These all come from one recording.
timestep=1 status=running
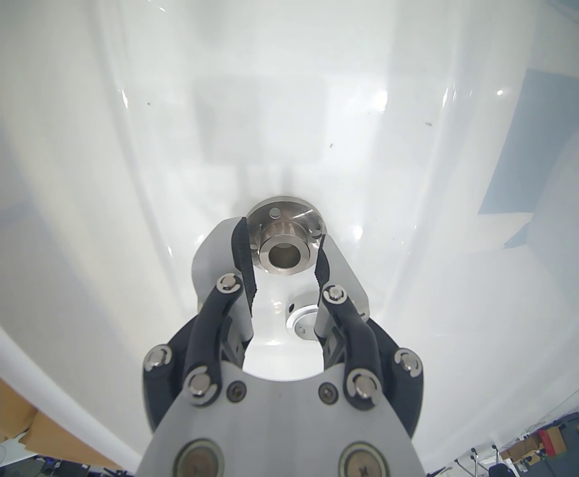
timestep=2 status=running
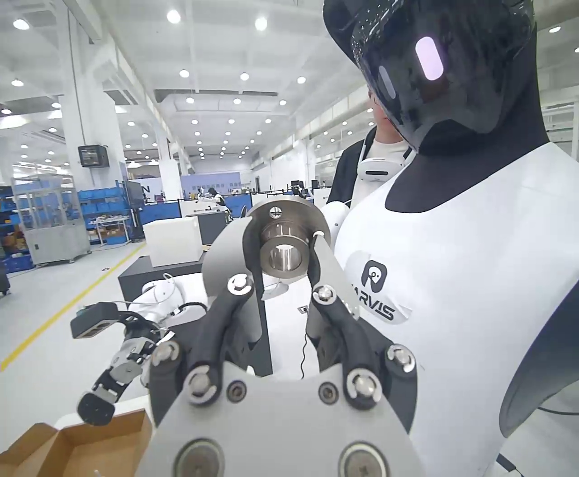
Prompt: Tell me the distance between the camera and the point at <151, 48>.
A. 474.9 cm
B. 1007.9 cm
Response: A

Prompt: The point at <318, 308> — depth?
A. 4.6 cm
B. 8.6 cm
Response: B

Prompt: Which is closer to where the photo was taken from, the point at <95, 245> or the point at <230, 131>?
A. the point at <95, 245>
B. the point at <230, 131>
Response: A

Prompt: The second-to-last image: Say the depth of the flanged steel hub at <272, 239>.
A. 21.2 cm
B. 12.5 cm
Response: B

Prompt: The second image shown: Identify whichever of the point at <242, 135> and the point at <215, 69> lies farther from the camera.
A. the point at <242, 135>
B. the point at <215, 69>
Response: A

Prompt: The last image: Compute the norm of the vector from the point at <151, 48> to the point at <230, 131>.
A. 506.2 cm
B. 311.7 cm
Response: B

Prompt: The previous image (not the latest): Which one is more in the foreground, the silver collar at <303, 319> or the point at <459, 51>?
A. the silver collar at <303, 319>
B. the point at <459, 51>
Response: B

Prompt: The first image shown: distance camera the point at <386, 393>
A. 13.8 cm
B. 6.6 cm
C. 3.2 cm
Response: B

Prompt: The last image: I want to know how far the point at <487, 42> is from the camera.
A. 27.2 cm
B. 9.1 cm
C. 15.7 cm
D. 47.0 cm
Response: C

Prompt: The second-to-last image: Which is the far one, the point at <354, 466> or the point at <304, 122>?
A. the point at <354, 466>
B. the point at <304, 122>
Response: B

